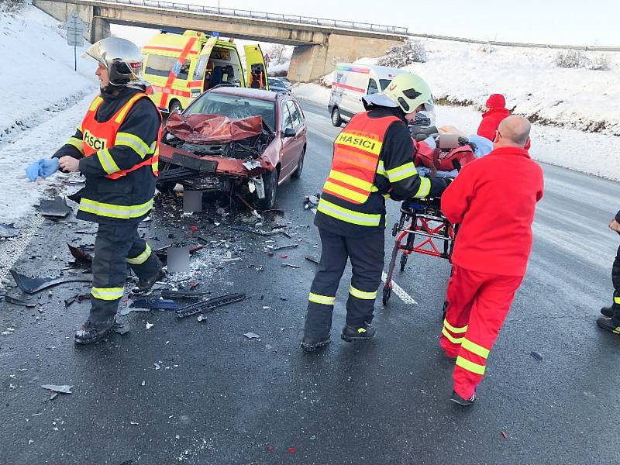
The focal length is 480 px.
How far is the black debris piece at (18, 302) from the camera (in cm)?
393.5
